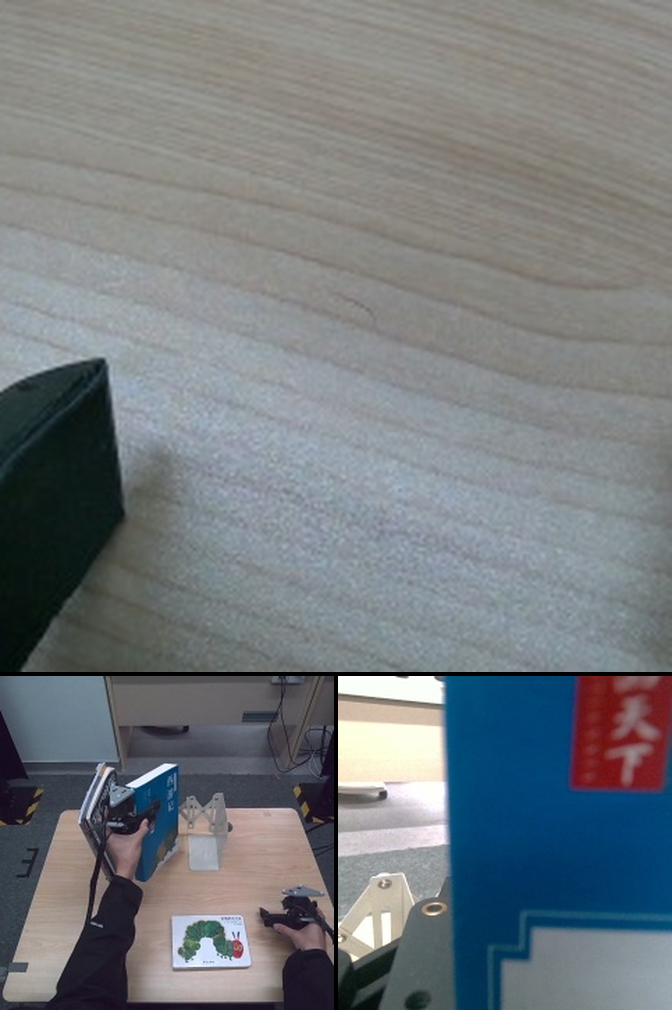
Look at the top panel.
1. From where this photo was taken, how far away is point 527,381 (millimeters)?
About 104 mm.
2. Find the difference in distance from the camera, point 79,260 versus point 465,577. Give it in millimeters.
About 28 mm.
3. From where this photo was taken, how far away is point 533,51 (millimeters)?
About 139 mm.
4. From this vantage point, how far off is point 372,278 (millimeters)?
About 114 mm.
5. I'd like the distance from the camera to point 443,294. Give it in millimeters.
About 112 mm.
